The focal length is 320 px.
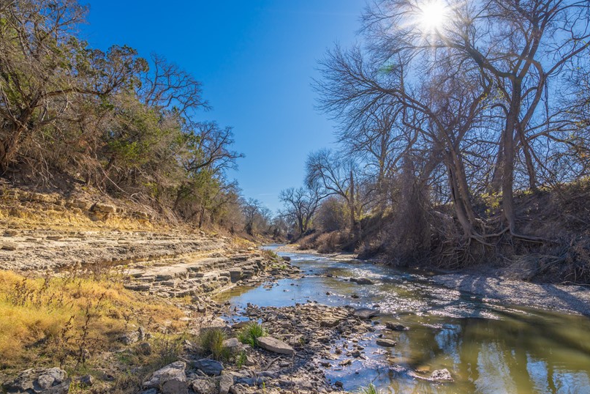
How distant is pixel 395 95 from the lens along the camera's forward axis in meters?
14.7

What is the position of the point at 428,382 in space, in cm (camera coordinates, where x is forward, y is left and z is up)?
(454, -176, -247)

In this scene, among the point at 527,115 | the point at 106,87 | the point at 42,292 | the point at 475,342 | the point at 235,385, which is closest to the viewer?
the point at 235,385

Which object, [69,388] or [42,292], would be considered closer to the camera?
[69,388]

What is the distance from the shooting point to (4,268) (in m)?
6.35

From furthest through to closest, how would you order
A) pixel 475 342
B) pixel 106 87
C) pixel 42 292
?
1. pixel 106 87
2. pixel 475 342
3. pixel 42 292

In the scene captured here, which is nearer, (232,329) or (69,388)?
(69,388)

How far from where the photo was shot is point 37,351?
3682 mm

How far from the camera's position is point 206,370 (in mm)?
3894

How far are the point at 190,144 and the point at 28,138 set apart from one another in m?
13.9

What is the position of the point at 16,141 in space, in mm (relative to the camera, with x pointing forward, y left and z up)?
(10530, 9732, 1936)

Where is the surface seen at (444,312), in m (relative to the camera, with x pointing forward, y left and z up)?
(8.46, -3.71, -2.87)

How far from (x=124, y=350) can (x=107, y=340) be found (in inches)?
14.6

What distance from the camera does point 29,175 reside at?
11531mm

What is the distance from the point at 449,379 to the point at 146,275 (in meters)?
7.80

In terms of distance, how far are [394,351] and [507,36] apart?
13.9 m

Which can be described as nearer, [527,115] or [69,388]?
[69,388]

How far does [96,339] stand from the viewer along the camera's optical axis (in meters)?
4.27

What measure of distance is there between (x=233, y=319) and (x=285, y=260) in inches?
613

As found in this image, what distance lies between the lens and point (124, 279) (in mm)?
8128

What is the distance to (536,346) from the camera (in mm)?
6004

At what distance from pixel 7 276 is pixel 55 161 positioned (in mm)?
10231

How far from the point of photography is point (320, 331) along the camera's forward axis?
21.6ft
